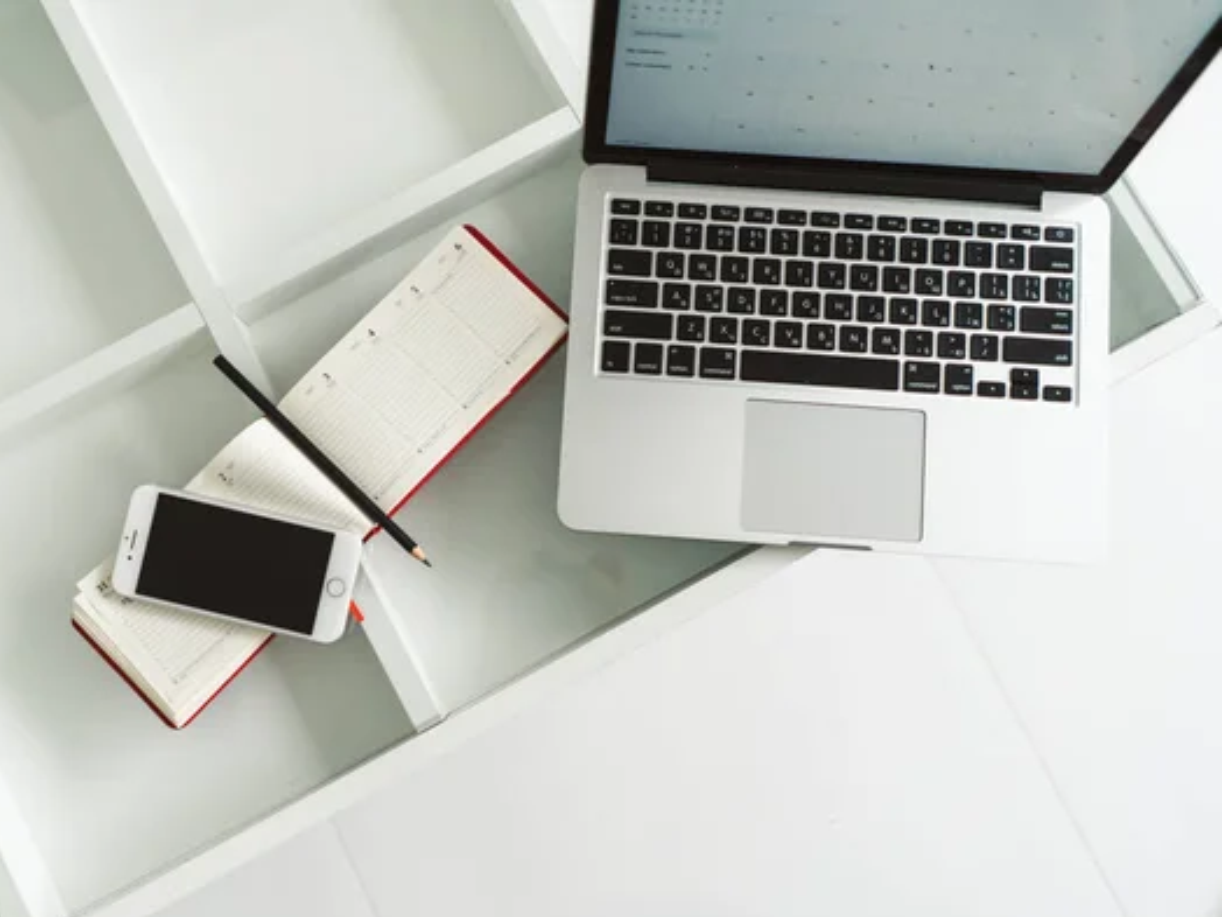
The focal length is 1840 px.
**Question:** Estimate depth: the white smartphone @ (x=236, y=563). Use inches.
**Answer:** 41.4

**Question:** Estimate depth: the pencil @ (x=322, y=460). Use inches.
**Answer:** 41.7

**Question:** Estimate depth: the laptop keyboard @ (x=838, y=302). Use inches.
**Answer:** 42.4

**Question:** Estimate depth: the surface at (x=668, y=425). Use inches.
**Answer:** 42.2

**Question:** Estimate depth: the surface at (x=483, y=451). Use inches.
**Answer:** 43.5

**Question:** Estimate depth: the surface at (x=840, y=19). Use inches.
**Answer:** 37.2

